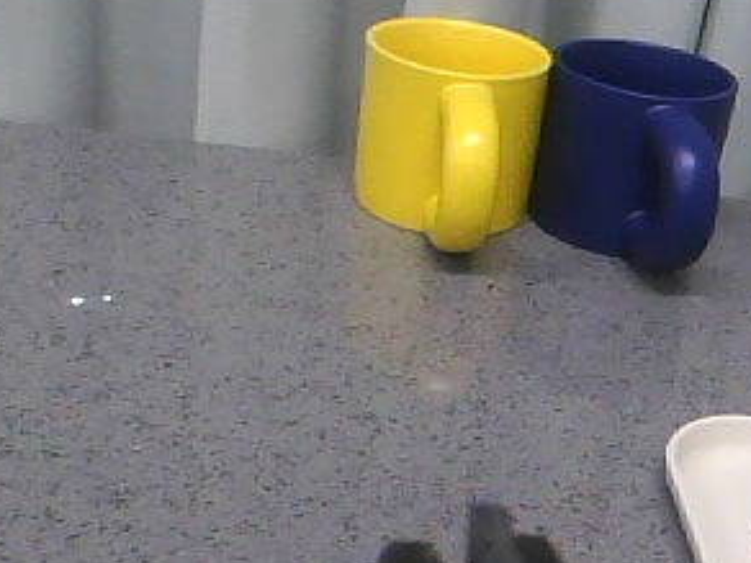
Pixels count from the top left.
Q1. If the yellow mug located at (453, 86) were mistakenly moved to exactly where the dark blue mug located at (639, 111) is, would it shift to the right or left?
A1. right

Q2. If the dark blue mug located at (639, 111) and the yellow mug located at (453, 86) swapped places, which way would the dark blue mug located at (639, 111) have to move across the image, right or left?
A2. left

